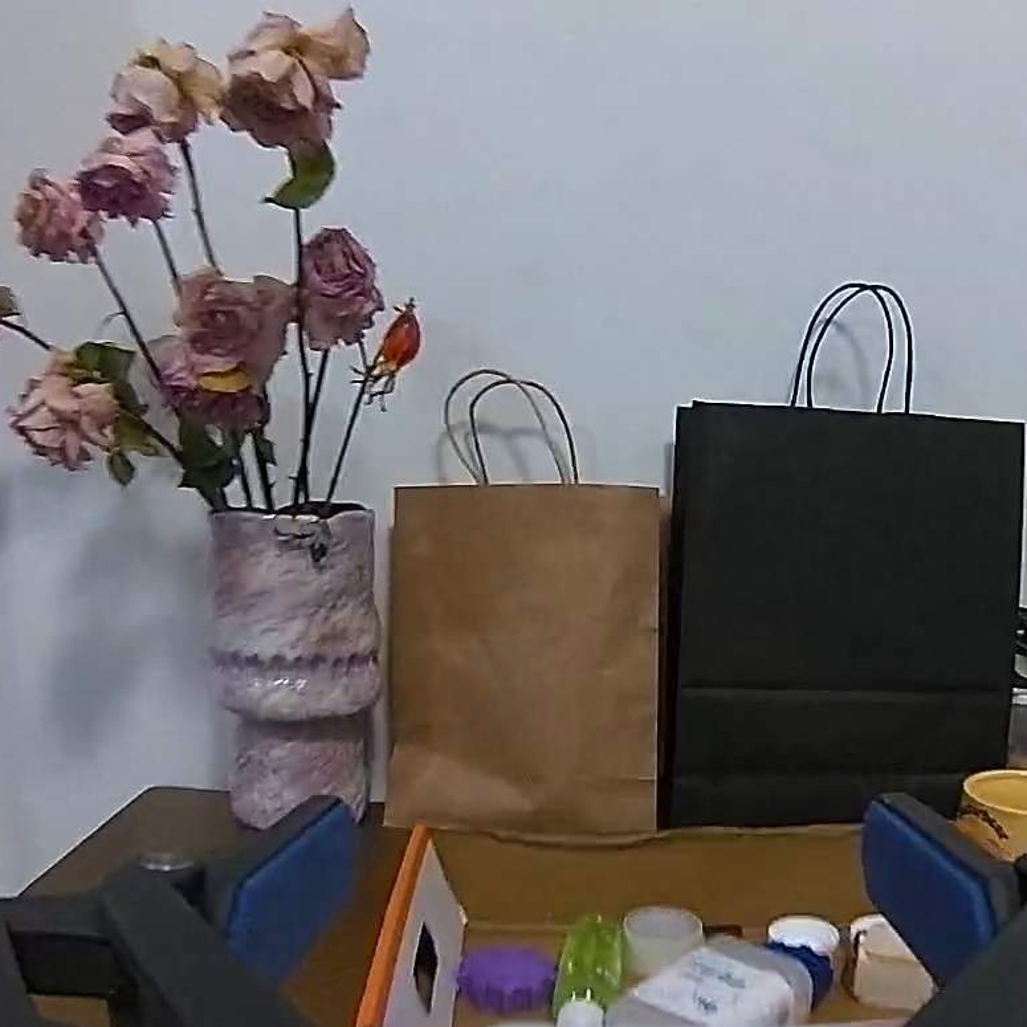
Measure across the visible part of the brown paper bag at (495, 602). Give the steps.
Physical size ≈ 20.5 cm
Edges: (390, 601), (659, 606)
Size in pixels = √((659 − 390)² + (606 − 601)²) = 269 px
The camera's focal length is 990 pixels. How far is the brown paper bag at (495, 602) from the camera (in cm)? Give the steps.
Distance from the camera = focal length × physical size / size in pixels = 990 × 20.5 / 269 = 75.4 cm
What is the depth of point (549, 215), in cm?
75.1
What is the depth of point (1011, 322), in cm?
77.1
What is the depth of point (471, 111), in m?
0.740
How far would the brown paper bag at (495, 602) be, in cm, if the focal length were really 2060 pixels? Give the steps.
Distance from the camera = focal length × physical size / size in pixels = 2060 × 20.5 / 269 = 157.0 cm
